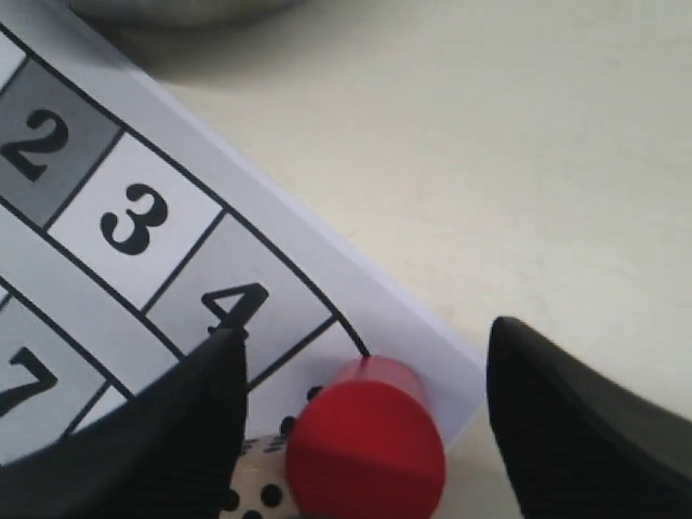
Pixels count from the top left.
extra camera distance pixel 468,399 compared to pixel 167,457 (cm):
9
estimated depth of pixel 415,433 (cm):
11
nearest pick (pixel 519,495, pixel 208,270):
pixel 519,495
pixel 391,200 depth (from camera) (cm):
17
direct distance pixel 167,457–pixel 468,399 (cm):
11
